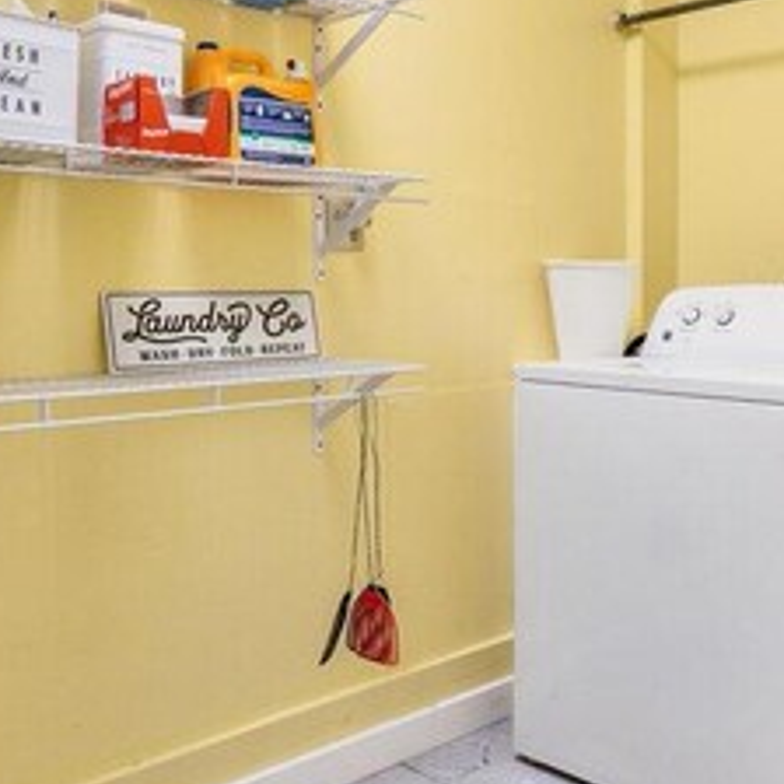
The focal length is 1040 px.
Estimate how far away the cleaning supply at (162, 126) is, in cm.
160.3
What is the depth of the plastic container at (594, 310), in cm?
247.5
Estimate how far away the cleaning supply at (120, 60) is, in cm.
164.2
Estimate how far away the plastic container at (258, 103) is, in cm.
179.2
